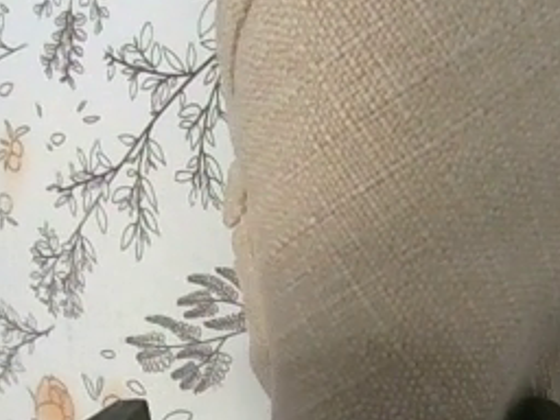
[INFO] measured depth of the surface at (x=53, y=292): 9 in.
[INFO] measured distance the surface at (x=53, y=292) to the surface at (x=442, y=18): 6 in.
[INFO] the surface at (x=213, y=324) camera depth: 8 in.
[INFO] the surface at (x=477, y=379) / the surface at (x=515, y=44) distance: 2 in.
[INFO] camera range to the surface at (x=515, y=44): 5 in.
